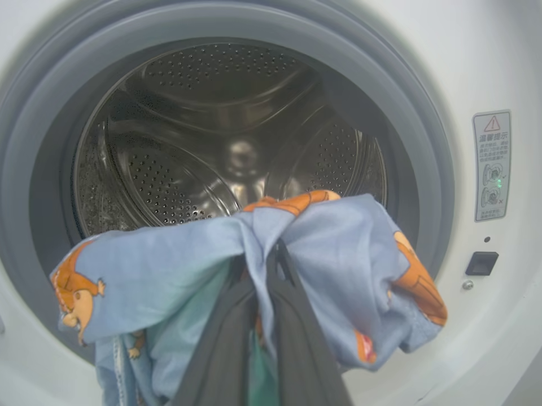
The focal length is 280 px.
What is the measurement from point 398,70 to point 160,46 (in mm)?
129

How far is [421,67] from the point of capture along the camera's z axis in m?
0.15

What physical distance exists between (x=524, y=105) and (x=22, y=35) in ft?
0.94

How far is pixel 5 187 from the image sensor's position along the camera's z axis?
154 millimetres

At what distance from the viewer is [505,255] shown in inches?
8.50

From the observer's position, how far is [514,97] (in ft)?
0.54

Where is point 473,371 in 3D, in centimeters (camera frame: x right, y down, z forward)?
(18.5, 15.4, 24.6)

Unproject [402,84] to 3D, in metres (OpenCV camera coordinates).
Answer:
(0.076, -0.068, 0.155)

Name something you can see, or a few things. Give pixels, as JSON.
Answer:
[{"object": "drum", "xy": [178, 186]}]

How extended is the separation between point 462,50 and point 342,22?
0.241 ft

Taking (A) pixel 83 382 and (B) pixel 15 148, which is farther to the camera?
(A) pixel 83 382

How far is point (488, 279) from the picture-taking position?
8.86 inches

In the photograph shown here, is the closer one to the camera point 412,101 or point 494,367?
point 412,101

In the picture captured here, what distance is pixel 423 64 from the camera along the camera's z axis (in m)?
0.15

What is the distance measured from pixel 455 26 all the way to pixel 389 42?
38mm

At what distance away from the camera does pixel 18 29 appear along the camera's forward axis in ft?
0.40

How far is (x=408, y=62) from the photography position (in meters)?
0.15
